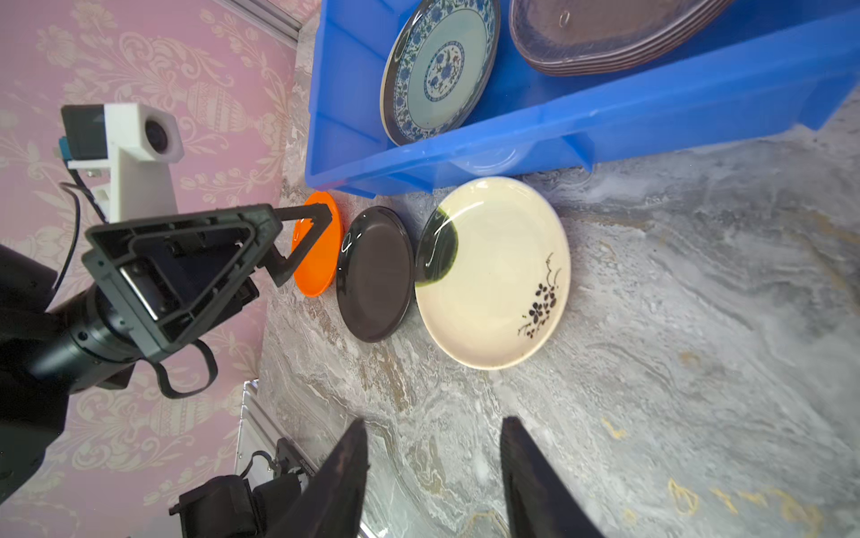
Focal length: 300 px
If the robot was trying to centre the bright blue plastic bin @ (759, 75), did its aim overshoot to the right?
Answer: No.
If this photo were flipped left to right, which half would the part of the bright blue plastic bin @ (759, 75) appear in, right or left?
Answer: Left.
